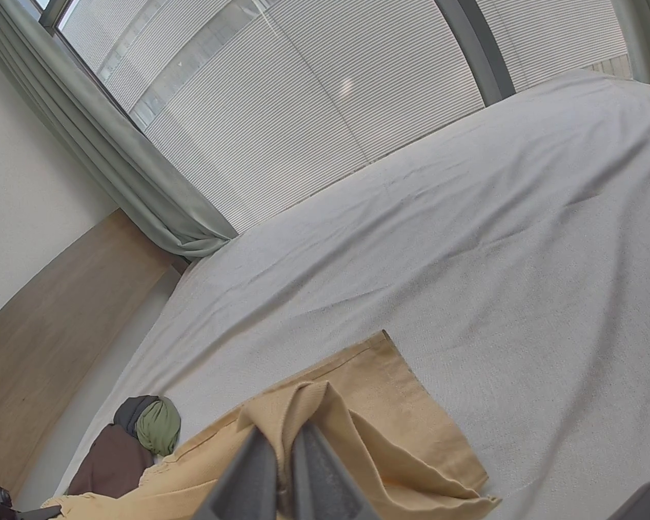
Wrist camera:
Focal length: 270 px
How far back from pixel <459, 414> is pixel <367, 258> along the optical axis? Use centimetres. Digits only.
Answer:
28.8
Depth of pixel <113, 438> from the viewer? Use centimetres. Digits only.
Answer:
37.3
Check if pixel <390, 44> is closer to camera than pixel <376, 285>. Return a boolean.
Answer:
false
